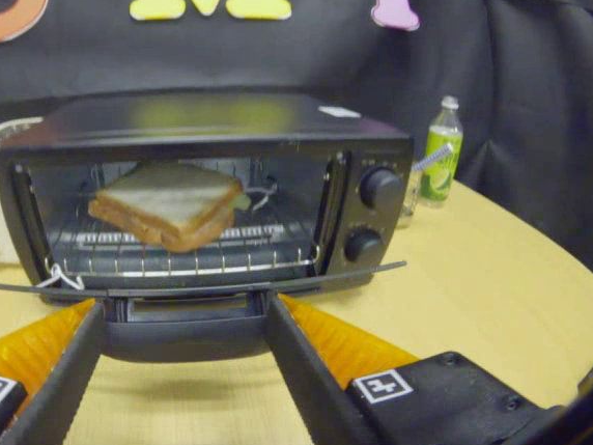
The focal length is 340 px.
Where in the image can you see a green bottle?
(441, 155)

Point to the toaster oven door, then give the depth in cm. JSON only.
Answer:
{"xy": [188, 276], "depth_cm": 26.8}

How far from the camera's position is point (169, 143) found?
202mm

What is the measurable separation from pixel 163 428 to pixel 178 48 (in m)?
0.68

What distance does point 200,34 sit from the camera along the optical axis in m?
0.56

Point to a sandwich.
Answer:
(168, 204)

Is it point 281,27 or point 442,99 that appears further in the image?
point 442,99

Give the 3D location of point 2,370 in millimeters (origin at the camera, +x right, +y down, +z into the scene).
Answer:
(-82, 58, 66)

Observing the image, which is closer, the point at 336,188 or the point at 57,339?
the point at 57,339

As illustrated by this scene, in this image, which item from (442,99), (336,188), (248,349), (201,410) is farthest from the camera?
(442,99)

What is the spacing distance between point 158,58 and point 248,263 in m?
0.52

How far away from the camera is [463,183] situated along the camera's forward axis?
104.1 centimetres

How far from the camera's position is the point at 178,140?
0.667 feet

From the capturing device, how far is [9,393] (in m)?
0.05

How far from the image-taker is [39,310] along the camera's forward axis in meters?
0.23

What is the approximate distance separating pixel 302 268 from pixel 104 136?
0.675 ft

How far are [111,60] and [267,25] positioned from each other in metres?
0.34

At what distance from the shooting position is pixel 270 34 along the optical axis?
612mm

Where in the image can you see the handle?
(186, 328)

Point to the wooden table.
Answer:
[480,284]

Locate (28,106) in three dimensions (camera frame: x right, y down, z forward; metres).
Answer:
(-0.497, -0.251, 0.461)

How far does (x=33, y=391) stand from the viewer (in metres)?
0.06
